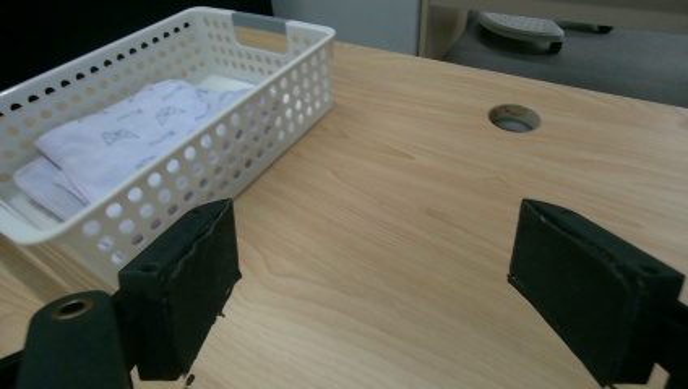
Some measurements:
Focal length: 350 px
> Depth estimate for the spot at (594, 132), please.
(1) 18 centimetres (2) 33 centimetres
(2)
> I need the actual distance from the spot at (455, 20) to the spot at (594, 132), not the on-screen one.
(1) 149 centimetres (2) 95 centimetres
(1)
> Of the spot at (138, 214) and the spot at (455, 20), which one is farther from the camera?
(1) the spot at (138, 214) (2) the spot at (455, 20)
(2)
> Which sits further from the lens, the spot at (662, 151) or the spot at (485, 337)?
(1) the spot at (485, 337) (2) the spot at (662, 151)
(2)
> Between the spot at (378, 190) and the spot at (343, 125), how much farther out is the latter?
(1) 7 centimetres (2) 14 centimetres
(1)
